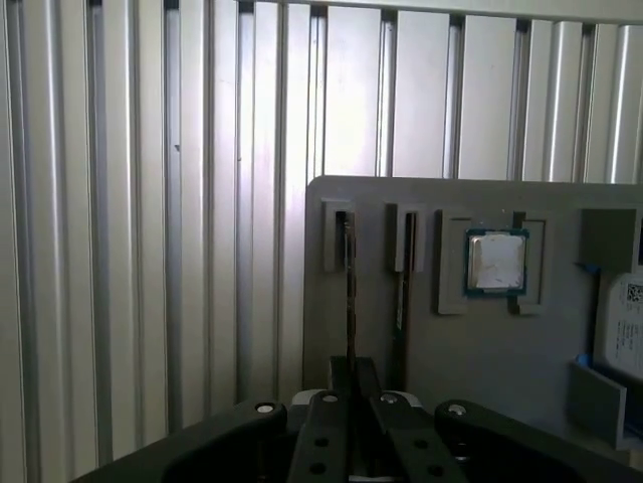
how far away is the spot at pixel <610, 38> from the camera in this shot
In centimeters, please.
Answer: 23 centimeters
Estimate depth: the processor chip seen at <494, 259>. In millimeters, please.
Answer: 214 millimeters
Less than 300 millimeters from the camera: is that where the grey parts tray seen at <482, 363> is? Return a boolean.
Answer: true
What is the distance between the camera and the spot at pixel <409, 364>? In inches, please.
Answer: 9 inches
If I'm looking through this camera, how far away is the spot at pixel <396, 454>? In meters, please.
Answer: 0.08 meters
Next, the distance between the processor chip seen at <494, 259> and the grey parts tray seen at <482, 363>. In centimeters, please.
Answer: 6 centimeters
